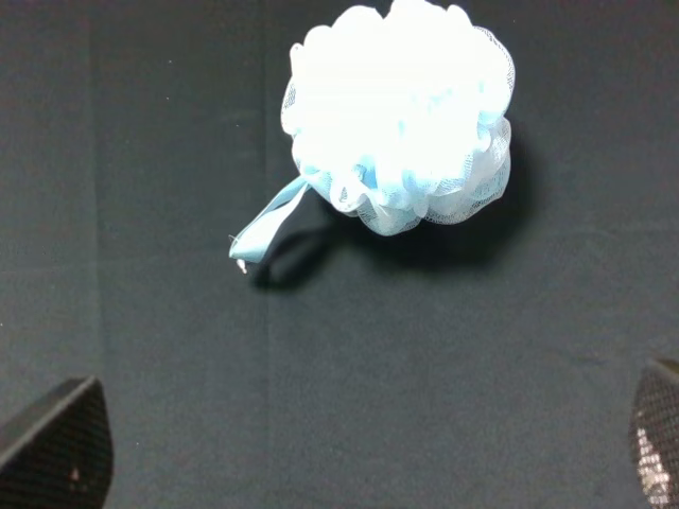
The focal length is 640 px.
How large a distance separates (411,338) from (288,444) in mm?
90

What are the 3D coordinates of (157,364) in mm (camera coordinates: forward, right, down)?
(364, -101, 64)

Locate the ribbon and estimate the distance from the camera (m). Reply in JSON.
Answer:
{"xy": [265, 225], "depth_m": 0.371}

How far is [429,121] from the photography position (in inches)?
13.17

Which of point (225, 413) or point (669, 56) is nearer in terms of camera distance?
point (225, 413)

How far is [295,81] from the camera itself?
0.353 meters

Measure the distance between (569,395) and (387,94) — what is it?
189 mm

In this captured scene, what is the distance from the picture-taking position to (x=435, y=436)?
34.3cm

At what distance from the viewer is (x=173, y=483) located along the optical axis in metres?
0.334

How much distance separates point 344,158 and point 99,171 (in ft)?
0.598

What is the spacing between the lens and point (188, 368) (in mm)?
363

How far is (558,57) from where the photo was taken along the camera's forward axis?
1.544 feet

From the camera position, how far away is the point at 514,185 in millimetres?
422

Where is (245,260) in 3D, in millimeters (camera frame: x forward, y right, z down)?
(377, -54, 6)

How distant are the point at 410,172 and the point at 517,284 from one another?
10.5 centimetres

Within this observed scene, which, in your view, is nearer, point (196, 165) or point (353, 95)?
point (353, 95)

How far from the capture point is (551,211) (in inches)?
16.19
